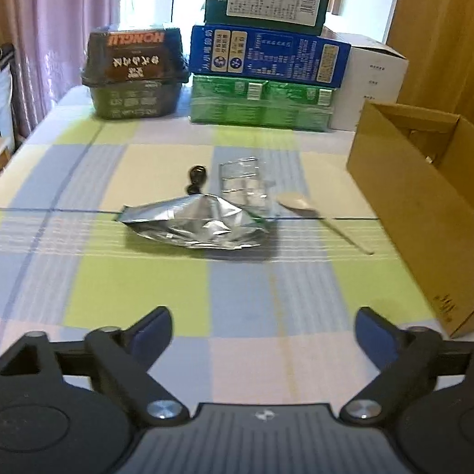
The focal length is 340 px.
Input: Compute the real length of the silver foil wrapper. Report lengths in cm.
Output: 16.8 cm
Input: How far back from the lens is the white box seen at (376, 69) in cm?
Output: 57.6 cm
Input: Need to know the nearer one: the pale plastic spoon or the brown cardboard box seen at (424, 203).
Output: the brown cardboard box
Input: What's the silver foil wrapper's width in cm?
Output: 6.1 cm
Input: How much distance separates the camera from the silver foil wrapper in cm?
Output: 37.3 cm
